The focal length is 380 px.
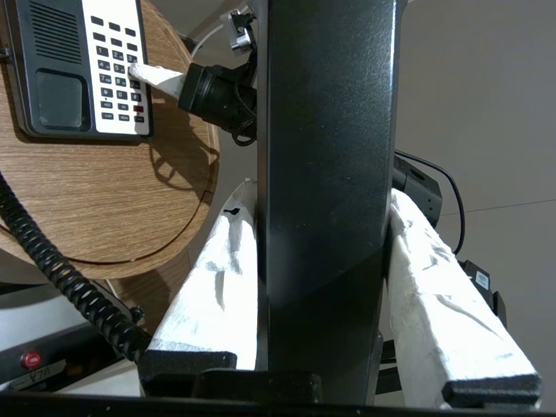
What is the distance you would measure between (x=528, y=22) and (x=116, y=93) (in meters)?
0.783

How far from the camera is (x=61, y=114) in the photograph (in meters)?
0.409

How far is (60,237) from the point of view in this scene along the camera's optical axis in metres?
0.421

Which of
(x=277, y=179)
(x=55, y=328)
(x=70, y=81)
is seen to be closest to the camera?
(x=277, y=179)

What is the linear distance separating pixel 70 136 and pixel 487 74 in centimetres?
78.3

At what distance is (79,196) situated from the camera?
0.452m

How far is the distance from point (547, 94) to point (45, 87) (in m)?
0.840

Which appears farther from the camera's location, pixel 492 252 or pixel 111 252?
pixel 492 252

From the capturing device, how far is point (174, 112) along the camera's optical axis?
58.3 centimetres

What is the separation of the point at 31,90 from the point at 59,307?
49.2cm

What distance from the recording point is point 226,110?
0.433m

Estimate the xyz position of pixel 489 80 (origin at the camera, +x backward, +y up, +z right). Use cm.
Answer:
(-77.5, 26.8, 44.2)

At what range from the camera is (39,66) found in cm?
38.0

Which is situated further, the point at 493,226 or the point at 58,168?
the point at 493,226

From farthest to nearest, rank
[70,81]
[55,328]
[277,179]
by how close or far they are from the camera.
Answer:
[55,328], [70,81], [277,179]

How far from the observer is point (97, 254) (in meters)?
0.455

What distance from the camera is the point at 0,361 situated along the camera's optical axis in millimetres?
608

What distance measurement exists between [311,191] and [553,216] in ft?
2.648

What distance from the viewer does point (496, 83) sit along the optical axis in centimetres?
76.7

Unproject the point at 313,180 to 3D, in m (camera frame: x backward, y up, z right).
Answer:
(-0.120, 0.009, 0.012)

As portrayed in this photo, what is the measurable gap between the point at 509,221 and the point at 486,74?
310 mm

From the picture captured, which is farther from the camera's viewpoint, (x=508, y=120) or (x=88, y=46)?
(x=508, y=120)

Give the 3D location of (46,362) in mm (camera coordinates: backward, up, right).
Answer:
(-668, -274, -410)
